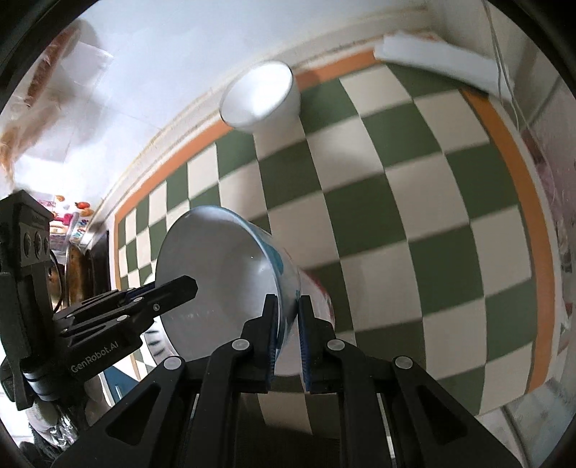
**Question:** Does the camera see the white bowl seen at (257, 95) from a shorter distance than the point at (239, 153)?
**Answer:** Yes.

